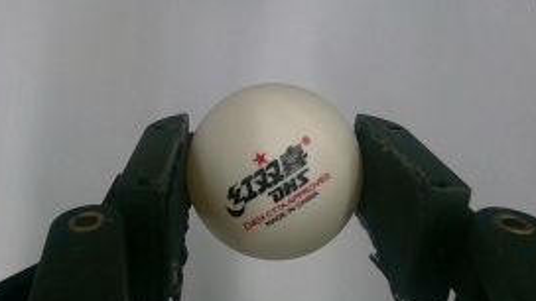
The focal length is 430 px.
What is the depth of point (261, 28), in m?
0.230
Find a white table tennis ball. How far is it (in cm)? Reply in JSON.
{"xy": [272, 154], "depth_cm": 8.2}
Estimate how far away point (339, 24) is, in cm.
22.7
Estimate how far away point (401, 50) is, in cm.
22.0
